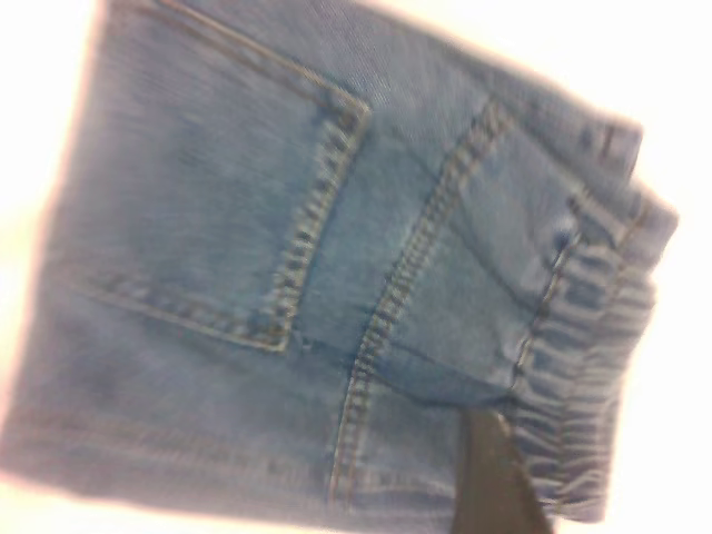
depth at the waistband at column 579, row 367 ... 32.2 cm
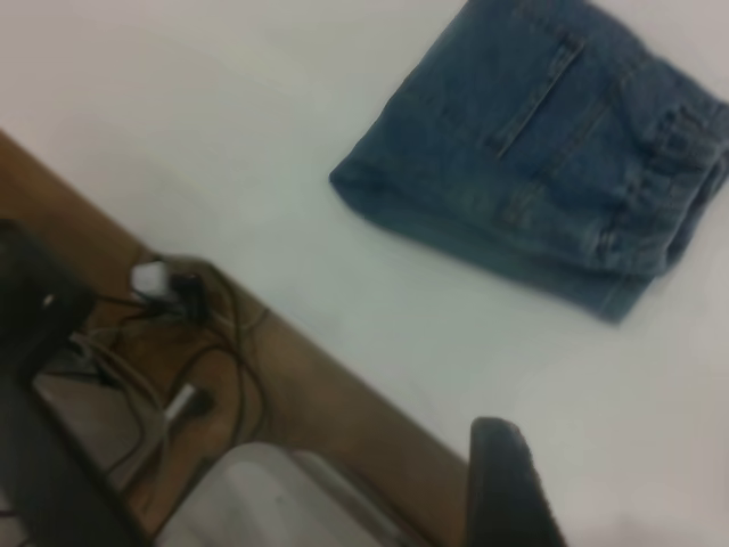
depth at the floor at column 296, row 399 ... 57.6 cm
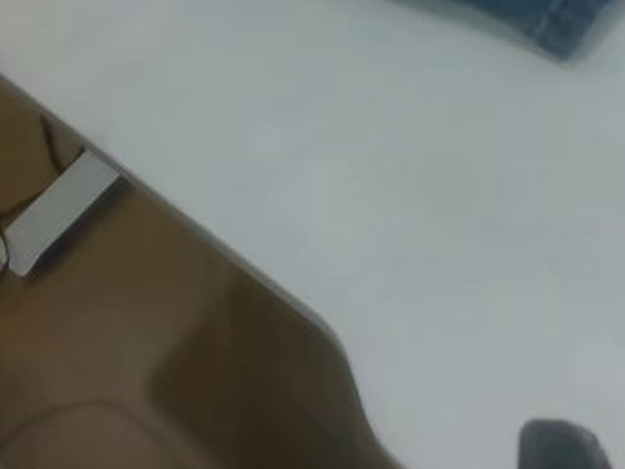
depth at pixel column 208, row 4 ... 50.0 cm
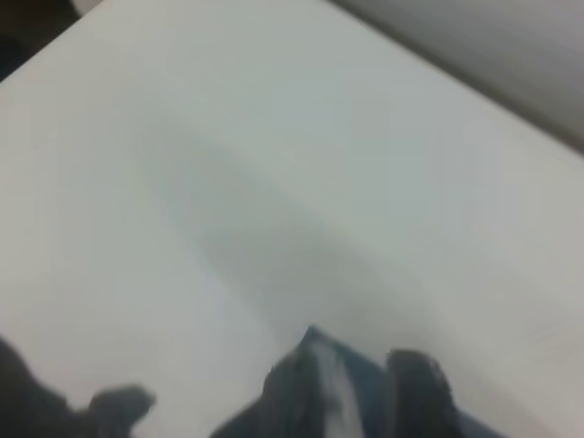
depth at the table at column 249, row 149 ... 61.8 cm
